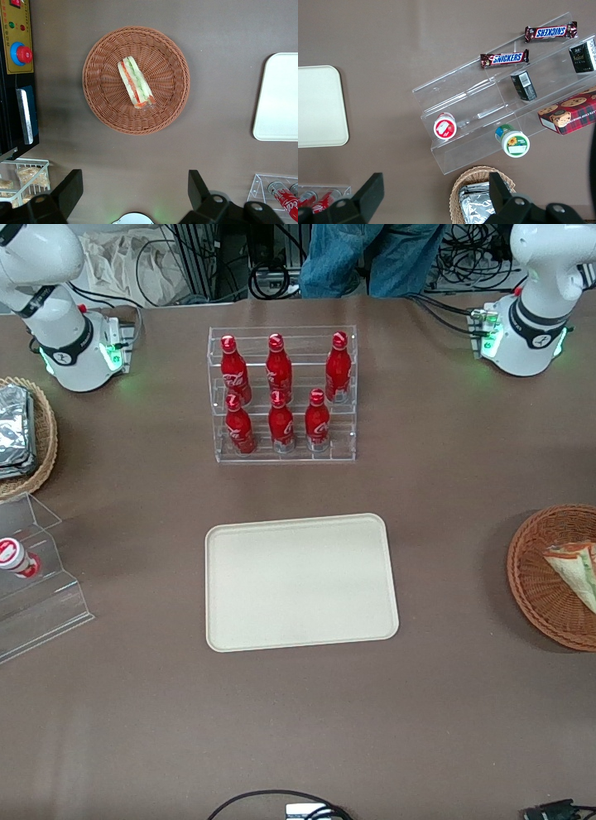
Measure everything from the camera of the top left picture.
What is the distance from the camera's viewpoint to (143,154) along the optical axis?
61.9cm

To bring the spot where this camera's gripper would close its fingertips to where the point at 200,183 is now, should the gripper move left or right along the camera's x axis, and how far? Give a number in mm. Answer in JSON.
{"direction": "right", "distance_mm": 47}

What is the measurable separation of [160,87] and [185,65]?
0.100m

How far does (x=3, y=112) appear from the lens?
0.432 meters

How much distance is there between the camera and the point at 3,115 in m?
0.434

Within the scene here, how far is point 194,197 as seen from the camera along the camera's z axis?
125 millimetres

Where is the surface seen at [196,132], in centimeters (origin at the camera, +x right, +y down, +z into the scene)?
(15.0, 5.8, 58.4)

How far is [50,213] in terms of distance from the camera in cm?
9.0

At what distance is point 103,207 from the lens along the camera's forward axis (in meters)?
0.701

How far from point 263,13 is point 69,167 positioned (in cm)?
76.6

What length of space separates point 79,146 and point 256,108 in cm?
58.5

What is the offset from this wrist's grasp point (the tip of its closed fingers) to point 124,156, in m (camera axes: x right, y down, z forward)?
(-0.078, 0.093, 0.461)

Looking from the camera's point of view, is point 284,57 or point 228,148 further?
point 228,148

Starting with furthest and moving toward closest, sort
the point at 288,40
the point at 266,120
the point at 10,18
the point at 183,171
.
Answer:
the point at 183,171 → the point at 266,120 → the point at 288,40 → the point at 10,18

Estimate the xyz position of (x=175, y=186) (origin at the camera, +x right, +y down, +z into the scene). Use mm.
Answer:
(93, 261, 654)

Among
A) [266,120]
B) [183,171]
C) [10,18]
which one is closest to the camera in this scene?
[10,18]

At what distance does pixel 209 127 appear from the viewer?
577mm

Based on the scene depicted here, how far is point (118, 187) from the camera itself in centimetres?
66.7

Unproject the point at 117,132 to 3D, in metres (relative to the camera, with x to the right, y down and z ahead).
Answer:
(-0.108, 0.059, 0.597)

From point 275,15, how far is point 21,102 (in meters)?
0.694

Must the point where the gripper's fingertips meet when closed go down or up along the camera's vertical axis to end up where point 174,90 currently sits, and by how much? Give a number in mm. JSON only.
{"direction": "up", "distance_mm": 121}

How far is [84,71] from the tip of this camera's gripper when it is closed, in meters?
0.401

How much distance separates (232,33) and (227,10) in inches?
2.30

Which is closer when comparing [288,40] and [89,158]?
[288,40]

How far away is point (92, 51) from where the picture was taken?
0.472 m

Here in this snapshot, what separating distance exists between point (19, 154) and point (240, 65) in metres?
0.669

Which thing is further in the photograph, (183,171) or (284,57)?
(183,171)
